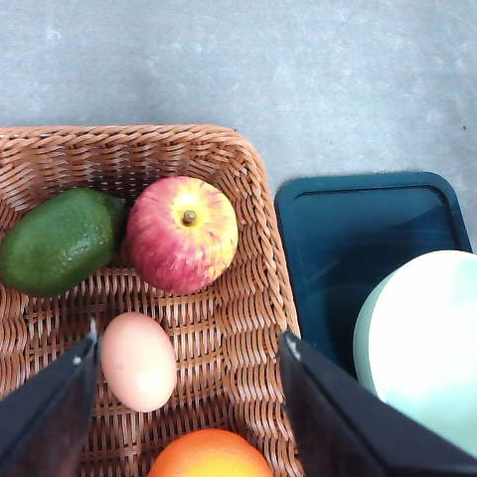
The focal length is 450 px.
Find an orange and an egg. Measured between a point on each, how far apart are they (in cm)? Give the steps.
Orange: at (209, 452), depth ≈ 24.5 cm
Egg: at (138, 353), depth ≈ 26.4 cm
Offset in the image plane ≈ 6.3 cm
Depth offset = 26.4 - 24.5 = 1.9 cm
Straight-line distance = √(offset in the image plane² + depth offset²) = √(6.3² + 1.9²) = 6.6 cm
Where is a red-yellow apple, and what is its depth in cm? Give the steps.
Position in the image: (183, 221)
Edges: (181, 176), (181, 293)
Apparent span = 293 - 176 = 117 px
True span ≈ 7.3 cm
Distance = focal length · true span / apparent span = 450 · 7.3 / 117 = 28.1 cm
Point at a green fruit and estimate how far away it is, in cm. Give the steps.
Position in the image: (70, 236)
Edges: (5, 281), (122, 200)
Apparent span = √((122 - 5)² + (281 - 200)²) = 142 px
True span ≈ 8.6 cm
Distance = focal length · true span / apparent span = 450 · 8.6 / 142 = 27.3 cm
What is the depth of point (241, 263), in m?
0.306
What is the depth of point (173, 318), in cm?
31.5
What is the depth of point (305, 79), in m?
0.413
